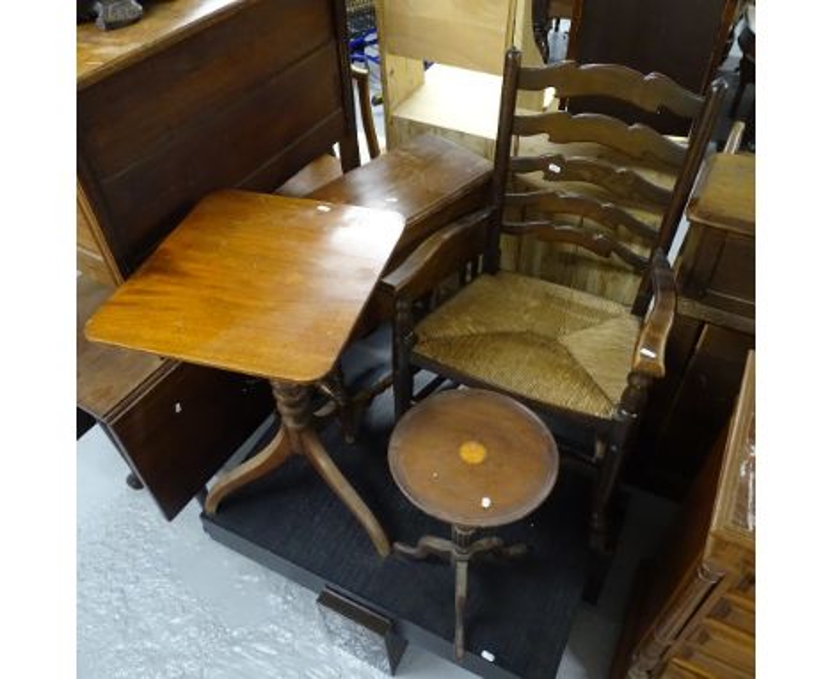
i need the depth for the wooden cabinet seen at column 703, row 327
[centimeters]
Close to 196.2 centimeters.
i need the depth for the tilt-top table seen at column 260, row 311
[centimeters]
Close to 165.2 centimeters.
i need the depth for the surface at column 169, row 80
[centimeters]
Close to 185.0 centimeters.
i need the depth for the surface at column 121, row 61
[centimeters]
Close to 169.2 centimeters.
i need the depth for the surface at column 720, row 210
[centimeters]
Close to 175.1 centimeters.
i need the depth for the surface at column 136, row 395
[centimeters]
Close to 197.6 centimeters.
